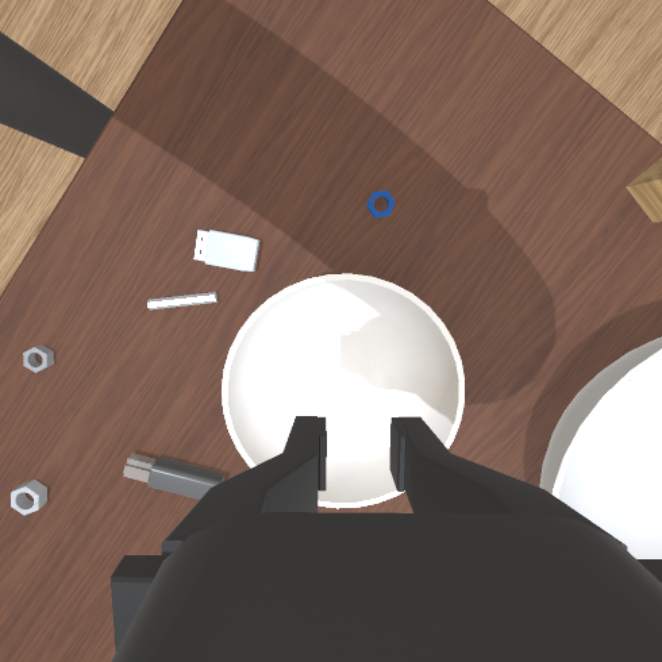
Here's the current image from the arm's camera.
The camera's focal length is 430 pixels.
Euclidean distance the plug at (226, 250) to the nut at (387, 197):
9.0 cm
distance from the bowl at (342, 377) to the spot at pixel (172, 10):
104.1 cm
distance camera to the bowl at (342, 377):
24.6 cm
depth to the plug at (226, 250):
22.6 cm
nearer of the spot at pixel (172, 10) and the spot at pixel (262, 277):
The spot at pixel (262, 277)
